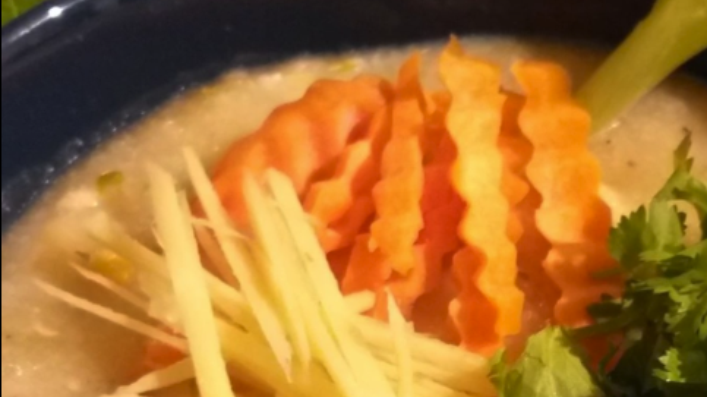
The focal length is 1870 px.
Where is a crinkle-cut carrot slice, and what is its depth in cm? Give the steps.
Pixel: (482, 204)
Edges: (453, 40), (491, 350)
Apparent size = √((491 − 453)² + (350 − 40)²) = 312 px
Physical size ≈ 4.1 cm
Distance = focal length × physical size ÷ apparent size = 1870 × 4.1 ÷ 312 = 24.6 cm
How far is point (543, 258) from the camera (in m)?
0.249
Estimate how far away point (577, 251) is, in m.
0.247
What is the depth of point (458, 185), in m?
0.245
